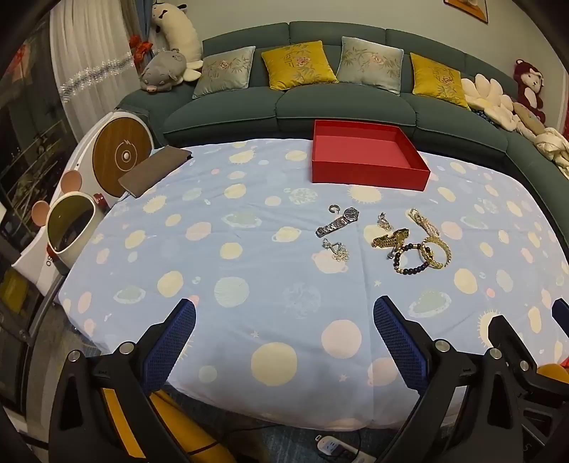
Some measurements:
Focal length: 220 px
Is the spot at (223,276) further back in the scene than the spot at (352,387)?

Yes

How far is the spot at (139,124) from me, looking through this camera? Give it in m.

0.926

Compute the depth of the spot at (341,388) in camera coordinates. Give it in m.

0.191

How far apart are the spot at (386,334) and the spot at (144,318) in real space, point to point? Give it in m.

0.311

